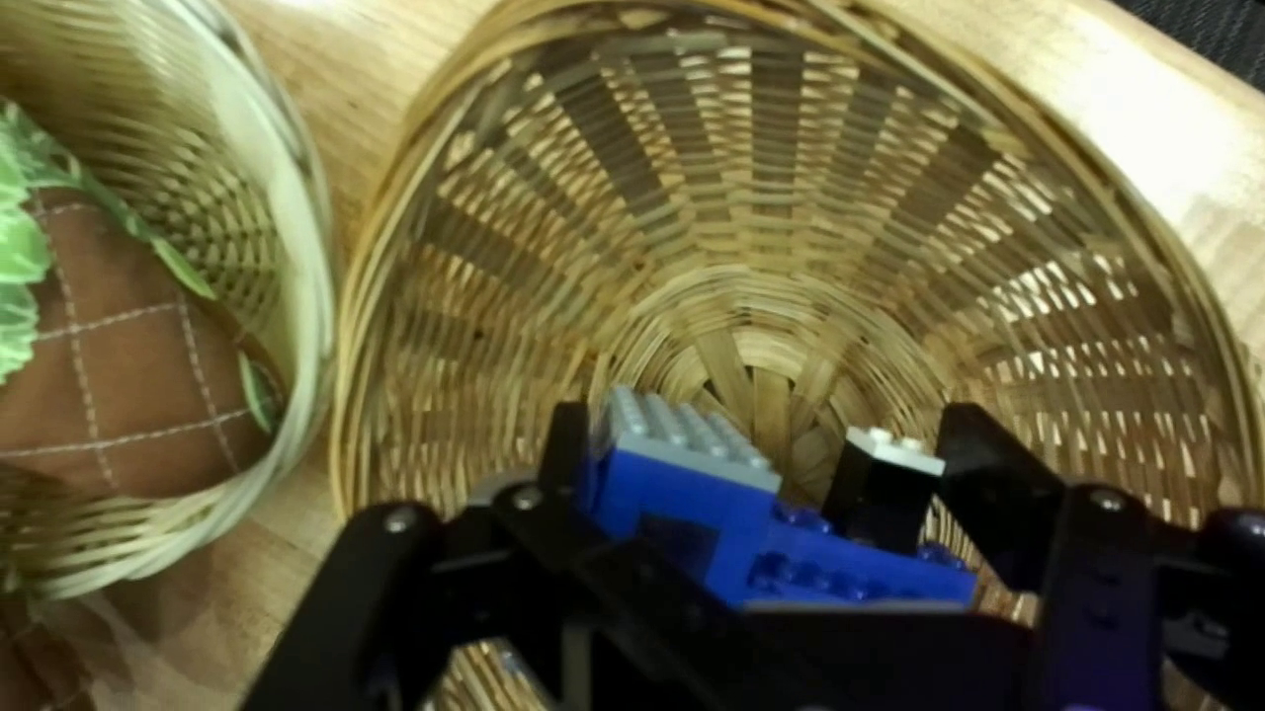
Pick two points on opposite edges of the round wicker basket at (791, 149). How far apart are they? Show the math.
Physical size ≈ 14.4 cm
Edge pixels: (355, 255), (1191, 264)
Size in pixels = √((1191 − 355)² + (264 − 255)²) = 836 px
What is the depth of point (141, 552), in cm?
17.7
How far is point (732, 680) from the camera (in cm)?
7.2
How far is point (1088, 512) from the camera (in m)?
0.12
